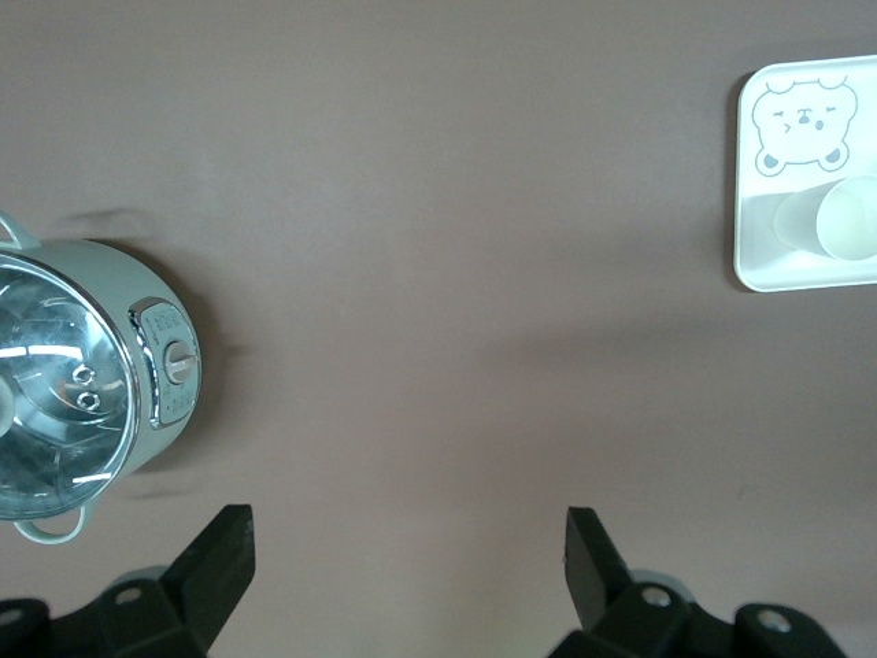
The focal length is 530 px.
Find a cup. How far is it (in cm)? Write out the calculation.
Pixel: (850, 218)
Endpoints: (825, 184), (825, 255)
Apparent size = 255 - 184 = 71 px
Real size ≈ 6.5 cm
Depth = focal length · real size / apparent size = 530 · 6.5 / 71 = 48.5 cm
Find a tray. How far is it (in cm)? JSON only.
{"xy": [810, 278], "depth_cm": 55.4}
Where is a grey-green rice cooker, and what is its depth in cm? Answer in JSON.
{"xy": [84, 384], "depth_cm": 49.8}
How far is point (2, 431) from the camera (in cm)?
46.8
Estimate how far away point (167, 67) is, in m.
0.525
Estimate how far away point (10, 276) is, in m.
0.462
